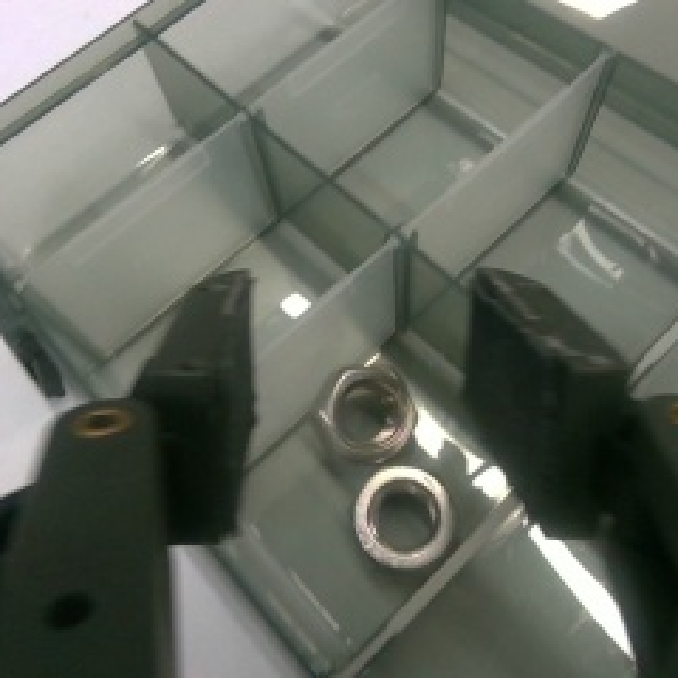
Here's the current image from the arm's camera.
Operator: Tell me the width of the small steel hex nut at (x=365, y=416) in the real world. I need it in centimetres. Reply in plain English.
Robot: Best guess: 2.3 cm.
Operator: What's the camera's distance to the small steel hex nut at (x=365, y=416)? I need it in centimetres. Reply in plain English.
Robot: That's 14.8 cm.
